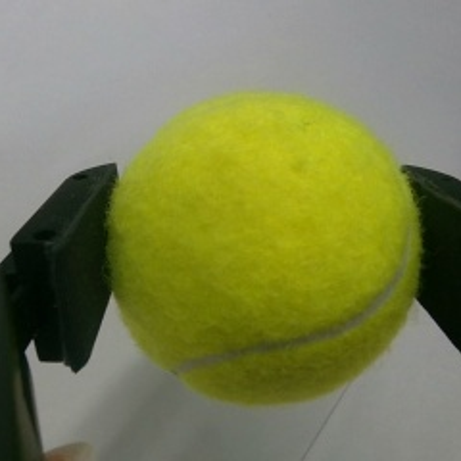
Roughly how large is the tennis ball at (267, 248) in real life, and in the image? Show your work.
True span ≈ 6.8 cm
Edges: (108, 248), (419, 248)
Apparent span = 419 - 108 = 311 px
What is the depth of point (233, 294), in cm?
7.7
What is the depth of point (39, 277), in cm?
7.6
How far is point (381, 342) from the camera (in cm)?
8.8
